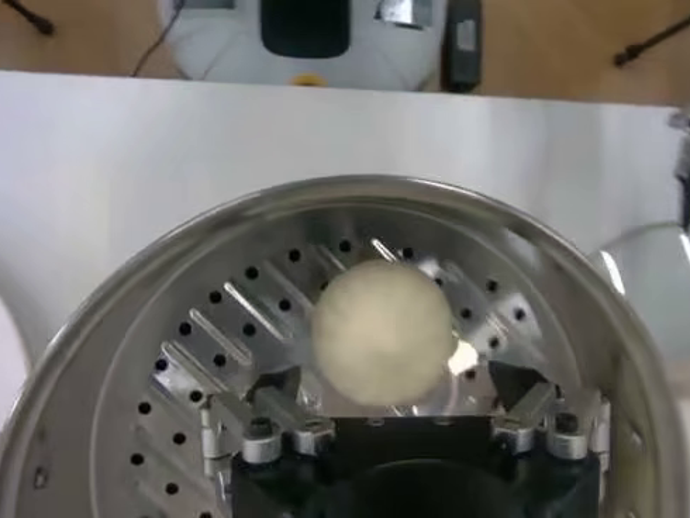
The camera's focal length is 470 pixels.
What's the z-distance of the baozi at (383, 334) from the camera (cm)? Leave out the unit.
21.3
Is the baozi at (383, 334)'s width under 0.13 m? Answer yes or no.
yes
